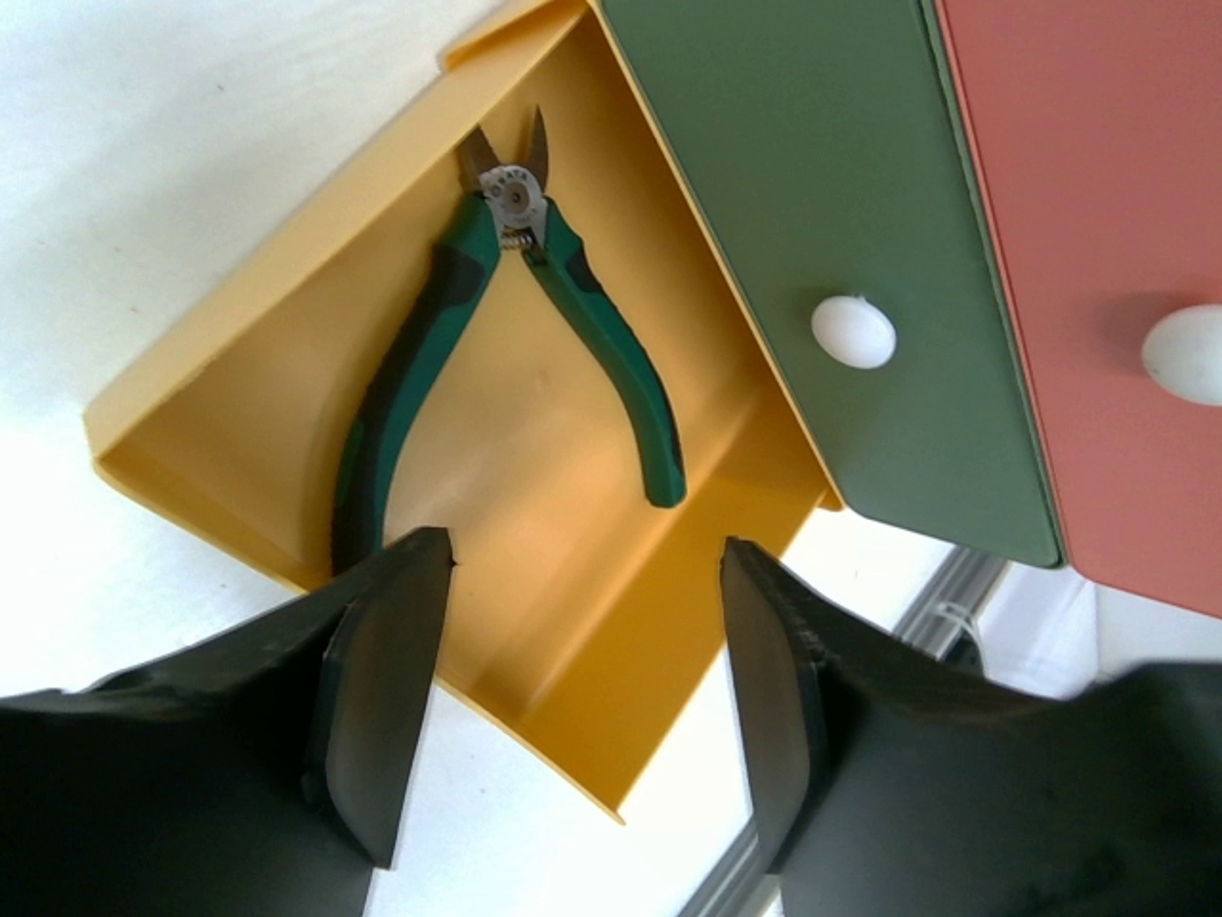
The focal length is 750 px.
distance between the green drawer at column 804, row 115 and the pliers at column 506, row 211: 10 centimetres
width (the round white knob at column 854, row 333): 2 centimetres
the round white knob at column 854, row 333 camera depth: 18 centimetres
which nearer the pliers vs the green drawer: The green drawer
